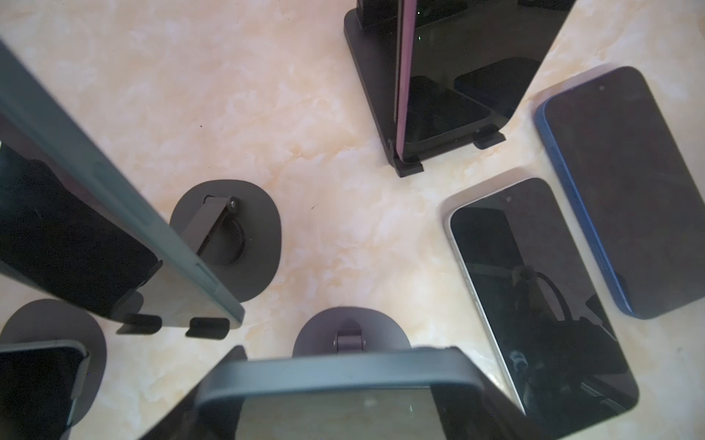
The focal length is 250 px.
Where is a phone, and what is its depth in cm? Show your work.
Location: (571, 381)
Opposite edges: (488, 331), (593, 286)
Span in the image = sqrt((593 - 488)**2 + (331 - 286)**2) = 114 px
Physical span ~ 7.2 cm
Distance = focal length * physical span / span in the image = 250 * 7.2 / 114 = 15.8 cm
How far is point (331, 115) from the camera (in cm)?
18.1
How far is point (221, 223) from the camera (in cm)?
17.0
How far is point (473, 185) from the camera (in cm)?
17.2
